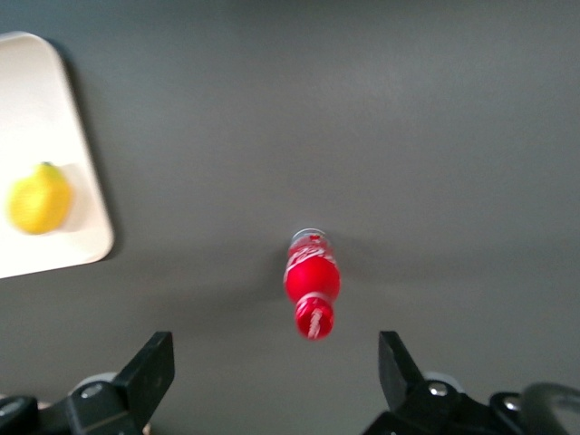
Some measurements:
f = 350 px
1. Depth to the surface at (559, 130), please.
Approximately 38.6 cm.
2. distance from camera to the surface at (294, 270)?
Approximately 29.7 cm.
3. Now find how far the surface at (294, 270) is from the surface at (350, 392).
Approximately 25.1 cm.
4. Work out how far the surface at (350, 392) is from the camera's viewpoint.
Approximately 45.2 cm.
